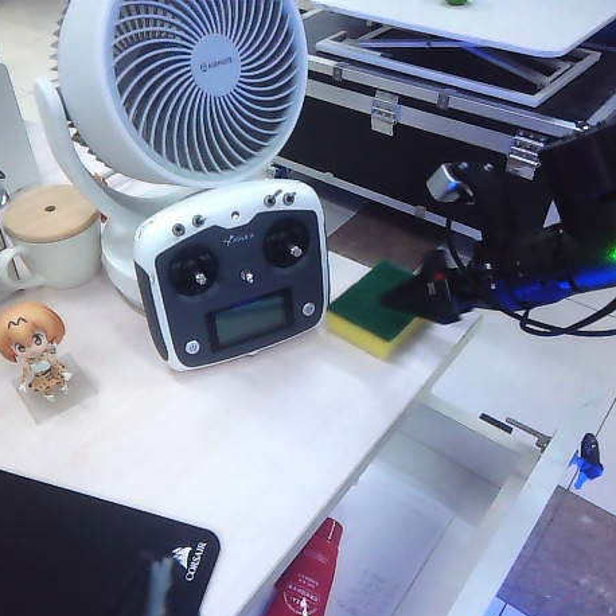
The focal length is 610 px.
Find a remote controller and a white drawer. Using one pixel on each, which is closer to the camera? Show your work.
Remote controller: at (236, 276), depth ≈ 53.3 cm
White drawer: at (457, 518), depth ≈ 61.8 cm
Comparison: 53.3 < 61.8
Closer: remote controller
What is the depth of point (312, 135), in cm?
206.8
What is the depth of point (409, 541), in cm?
60.5
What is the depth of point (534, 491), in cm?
50.7
